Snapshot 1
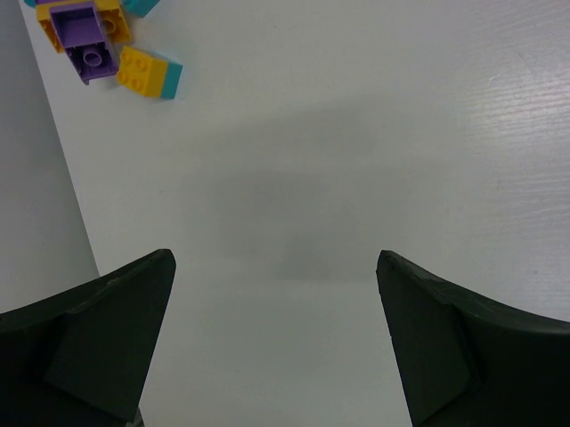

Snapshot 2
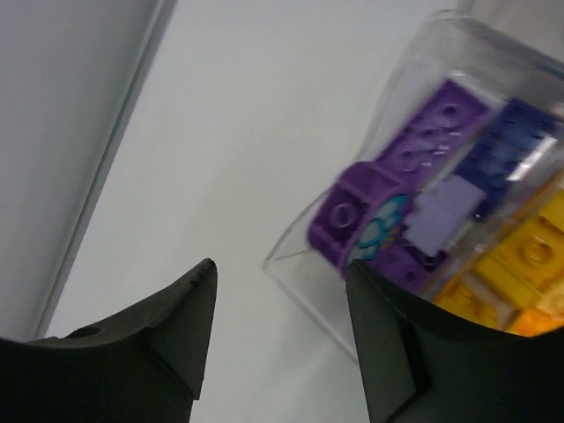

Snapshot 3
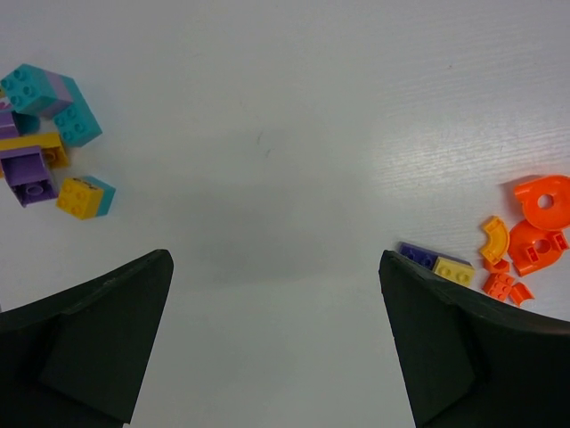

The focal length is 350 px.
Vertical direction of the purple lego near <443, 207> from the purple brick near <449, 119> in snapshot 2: down
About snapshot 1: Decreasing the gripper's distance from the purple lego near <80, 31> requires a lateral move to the left.
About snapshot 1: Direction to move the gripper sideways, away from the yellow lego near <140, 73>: right.
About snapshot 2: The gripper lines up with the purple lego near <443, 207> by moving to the right.
